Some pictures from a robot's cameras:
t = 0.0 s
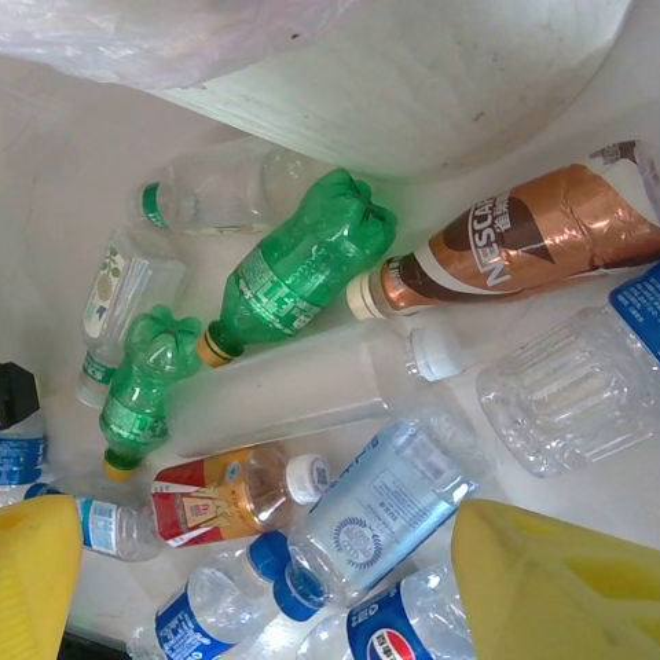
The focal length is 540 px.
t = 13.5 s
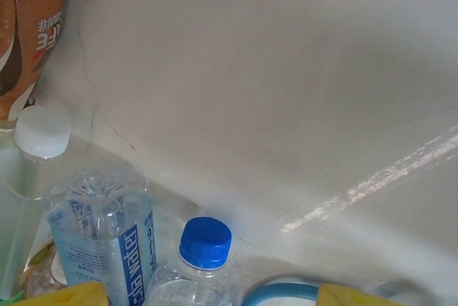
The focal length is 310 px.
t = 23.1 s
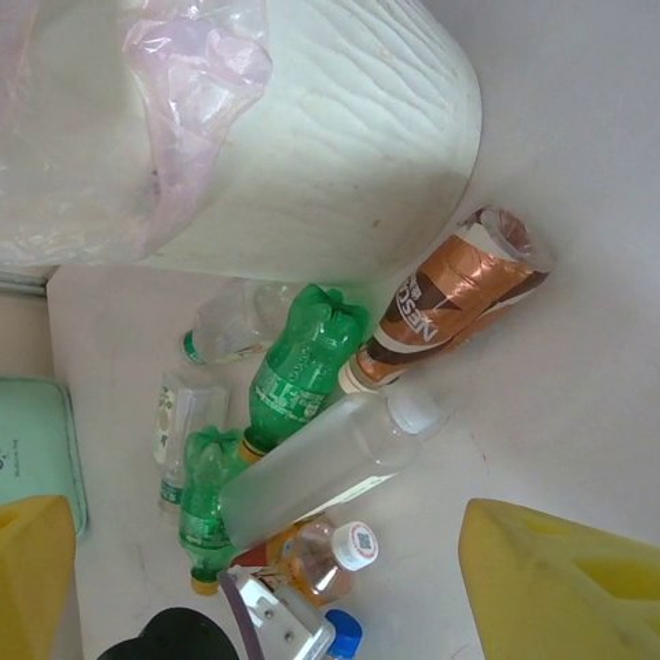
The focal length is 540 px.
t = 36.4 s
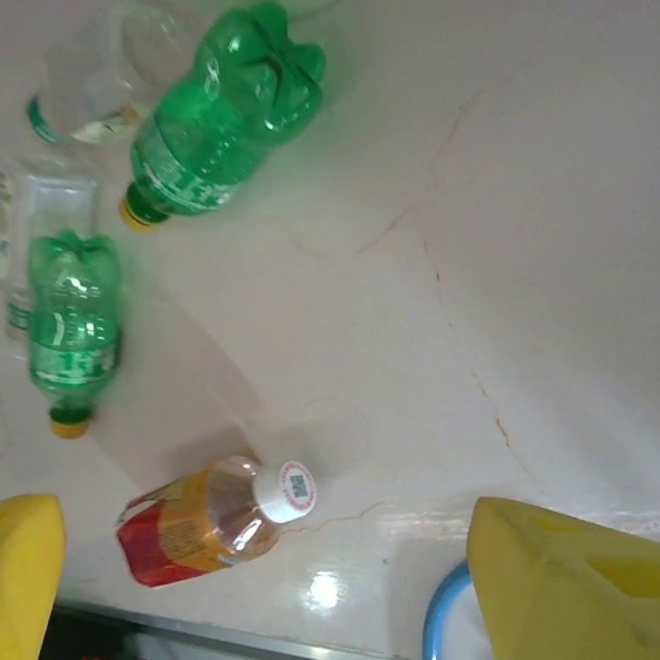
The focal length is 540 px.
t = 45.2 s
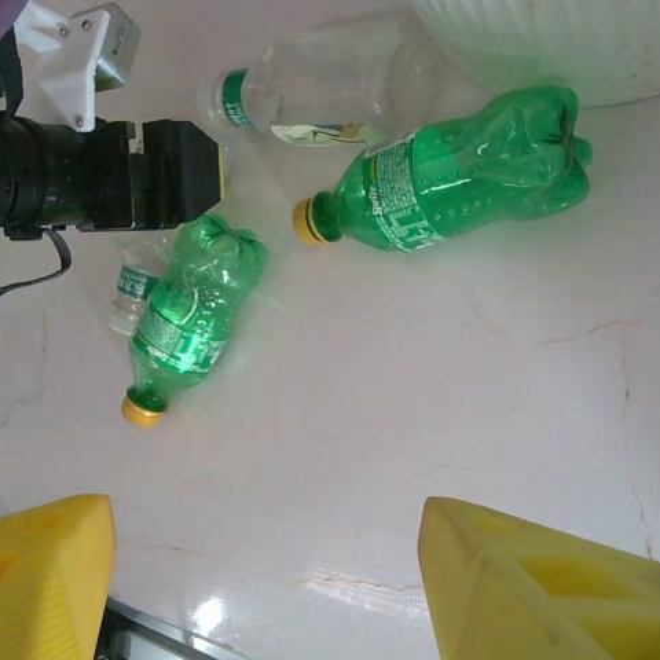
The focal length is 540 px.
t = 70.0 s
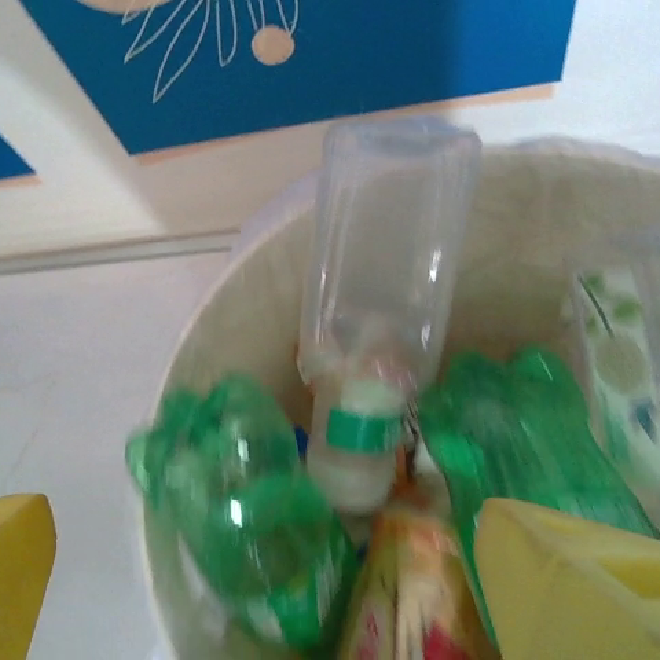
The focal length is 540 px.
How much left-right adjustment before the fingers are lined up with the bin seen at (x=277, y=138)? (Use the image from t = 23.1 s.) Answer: Right: 0.5 centimetres
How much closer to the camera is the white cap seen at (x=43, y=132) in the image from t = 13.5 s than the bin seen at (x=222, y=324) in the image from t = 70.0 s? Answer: 8.9 centimetres
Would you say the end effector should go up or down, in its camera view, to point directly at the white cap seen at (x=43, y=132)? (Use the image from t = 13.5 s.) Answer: Up
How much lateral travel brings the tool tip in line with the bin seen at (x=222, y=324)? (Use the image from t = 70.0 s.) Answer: Left: 2.2 centimetres
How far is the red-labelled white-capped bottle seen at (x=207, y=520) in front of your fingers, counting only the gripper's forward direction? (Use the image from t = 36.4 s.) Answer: Roughly 14.3 centimetres
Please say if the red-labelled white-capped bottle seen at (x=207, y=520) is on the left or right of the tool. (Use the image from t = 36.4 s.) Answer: Left
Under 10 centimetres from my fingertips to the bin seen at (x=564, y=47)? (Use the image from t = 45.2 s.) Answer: No
